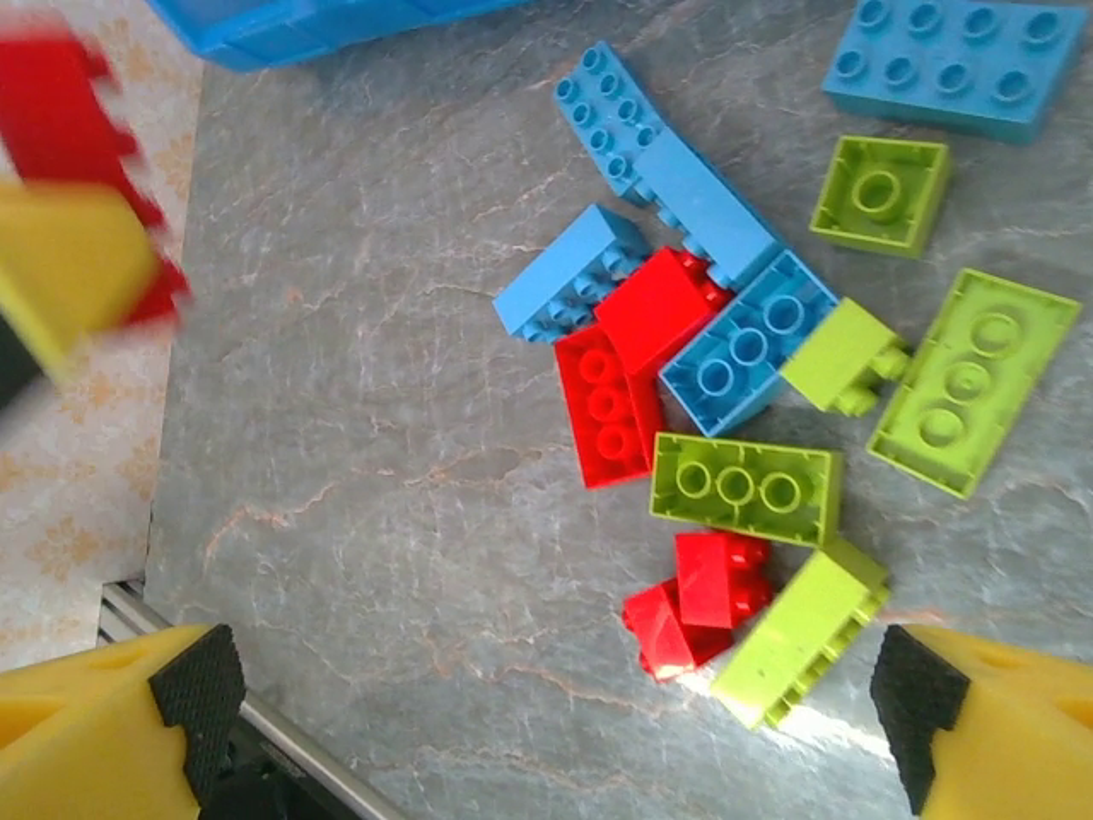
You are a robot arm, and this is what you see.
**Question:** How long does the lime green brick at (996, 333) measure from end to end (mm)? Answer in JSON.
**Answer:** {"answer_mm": 64}

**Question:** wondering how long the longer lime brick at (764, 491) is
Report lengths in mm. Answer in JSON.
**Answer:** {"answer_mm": 65}

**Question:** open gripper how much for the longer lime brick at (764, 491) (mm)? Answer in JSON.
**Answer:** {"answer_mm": 32}

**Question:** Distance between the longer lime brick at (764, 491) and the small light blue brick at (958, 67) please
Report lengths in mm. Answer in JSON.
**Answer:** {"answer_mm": 143}

